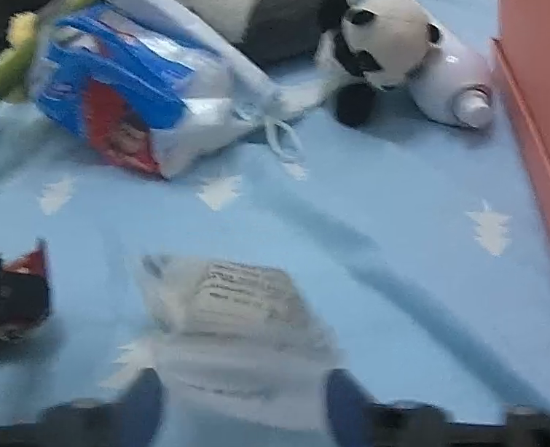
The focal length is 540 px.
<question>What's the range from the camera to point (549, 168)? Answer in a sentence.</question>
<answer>Measured from the camera, point (549, 168) is 25.6 cm away.</answer>
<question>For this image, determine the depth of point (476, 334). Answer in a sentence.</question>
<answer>From the viewpoint of this photo, point (476, 334) is 21.3 cm away.</answer>
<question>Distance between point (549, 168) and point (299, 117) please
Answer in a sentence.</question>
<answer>A string stretched from point (549, 168) to point (299, 117) would measure 19.6 cm.</answer>
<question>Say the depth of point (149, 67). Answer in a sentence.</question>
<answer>Point (149, 67) lies at roughly 35.1 cm from the camera.</answer>
